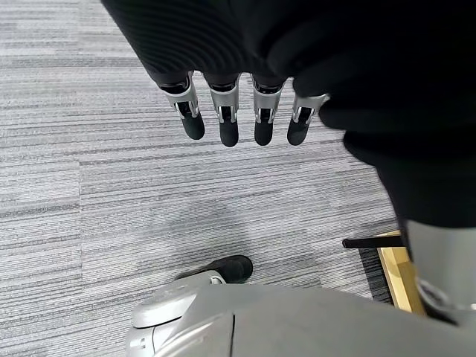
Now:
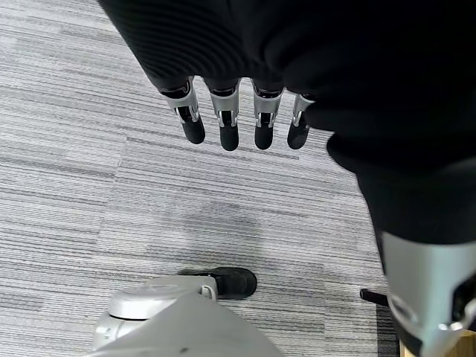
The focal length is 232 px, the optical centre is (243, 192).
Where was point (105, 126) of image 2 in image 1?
[52, 156]
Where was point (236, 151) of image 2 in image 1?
[198, 147]
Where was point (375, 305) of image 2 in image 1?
[357, 250]
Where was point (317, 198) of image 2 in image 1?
[286, 172]
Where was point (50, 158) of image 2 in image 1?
[3, 205]
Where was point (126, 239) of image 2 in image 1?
[112, 263]
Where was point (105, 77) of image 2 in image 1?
[36, 106]
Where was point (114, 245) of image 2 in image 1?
[101, 273]
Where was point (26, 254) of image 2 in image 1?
[11, 310]
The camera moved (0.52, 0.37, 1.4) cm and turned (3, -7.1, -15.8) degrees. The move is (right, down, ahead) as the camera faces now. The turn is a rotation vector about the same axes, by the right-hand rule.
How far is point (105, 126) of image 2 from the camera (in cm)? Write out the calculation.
In image 1: (52, 156)
Lens distortion: small
Corrected for the turn = (52, 156) rotated by (-3, 7.1, 15.8) degrees = (111, 129)
Disparity in x = 111 - 105 = 6 px, too small to triangulate
Depth: about 56.6 cm
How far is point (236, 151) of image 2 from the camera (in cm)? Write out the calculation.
In image 1: (198, 147)
Lens distortion: small
Corrected for the turn = (198, 147) rotated by (-3, 7.1, 15.8) degrees = (239, 153)
Disparity in x = 239 - 236 = 3 px, too small to triangulate
Depth: about 60.1 cm
